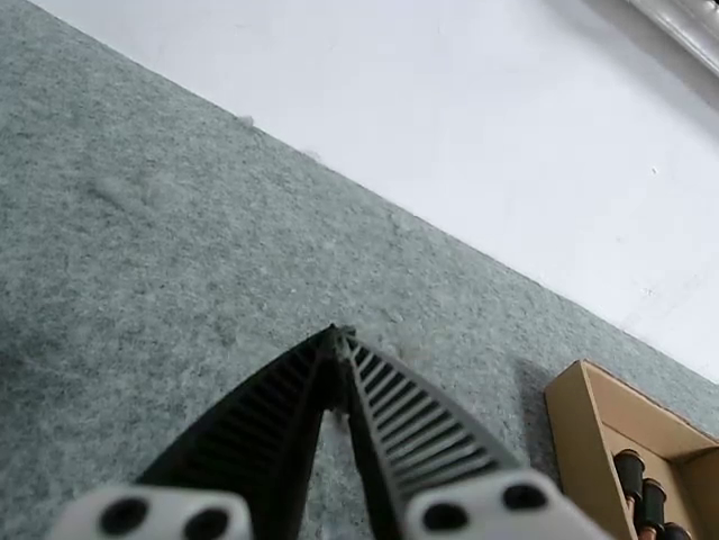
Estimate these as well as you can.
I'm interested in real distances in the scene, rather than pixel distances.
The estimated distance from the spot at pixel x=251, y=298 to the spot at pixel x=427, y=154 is 9.3 in.
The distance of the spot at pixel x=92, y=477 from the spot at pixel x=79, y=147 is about 7.9 in.
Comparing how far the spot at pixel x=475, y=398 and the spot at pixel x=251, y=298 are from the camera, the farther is the spot at pixel x=475, y=398.
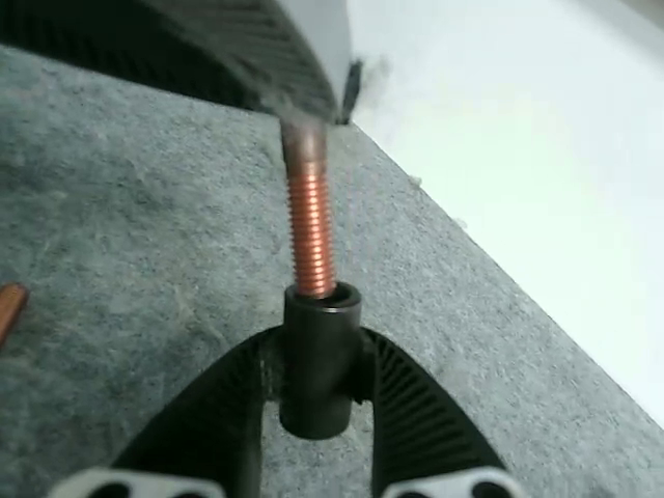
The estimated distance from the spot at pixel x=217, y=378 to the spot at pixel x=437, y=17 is 17.1 in.
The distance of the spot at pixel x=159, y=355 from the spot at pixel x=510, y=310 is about 11.6 in.
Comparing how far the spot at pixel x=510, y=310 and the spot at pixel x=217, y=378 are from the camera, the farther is the spot at pixel x=510, y=310.
